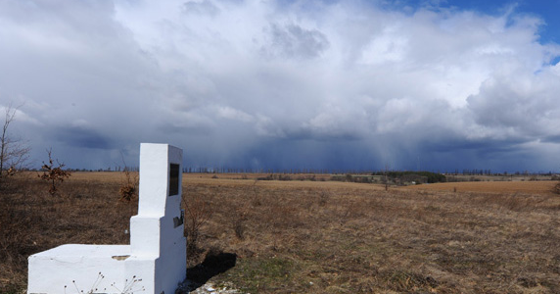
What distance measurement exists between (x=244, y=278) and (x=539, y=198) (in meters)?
33.1

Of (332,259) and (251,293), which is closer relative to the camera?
(251,293)

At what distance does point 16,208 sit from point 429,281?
1656 cm

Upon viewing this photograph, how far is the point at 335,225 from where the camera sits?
1448cm

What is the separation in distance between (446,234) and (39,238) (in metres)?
14.0

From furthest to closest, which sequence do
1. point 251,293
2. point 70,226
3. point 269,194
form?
point 269,194, point 70,226, point 251,293

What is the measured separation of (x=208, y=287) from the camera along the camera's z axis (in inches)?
272

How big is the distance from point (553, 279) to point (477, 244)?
378 centimetres

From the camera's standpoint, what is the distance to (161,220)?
18.7 ft

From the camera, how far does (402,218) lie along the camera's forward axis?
55.2ft

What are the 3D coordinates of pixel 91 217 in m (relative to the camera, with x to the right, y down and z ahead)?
(-7.76, 2.95, 14.26)

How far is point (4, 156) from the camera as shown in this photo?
520 inches

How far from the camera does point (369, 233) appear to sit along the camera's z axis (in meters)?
12.9

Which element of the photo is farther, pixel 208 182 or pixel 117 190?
pixel 208 182

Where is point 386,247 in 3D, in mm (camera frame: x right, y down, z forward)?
(3514, 3323, 10708)

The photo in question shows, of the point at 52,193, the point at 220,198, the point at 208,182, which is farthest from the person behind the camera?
the point at 208,182

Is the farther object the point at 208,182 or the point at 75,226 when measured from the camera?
the point at 208,182

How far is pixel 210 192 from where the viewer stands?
30.9m

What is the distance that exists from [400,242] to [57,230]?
11548 mm

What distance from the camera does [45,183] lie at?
26697mm

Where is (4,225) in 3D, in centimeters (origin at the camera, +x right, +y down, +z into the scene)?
(-678, 198, 862)

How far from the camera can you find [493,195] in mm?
32541

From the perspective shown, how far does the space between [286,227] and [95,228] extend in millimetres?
6889
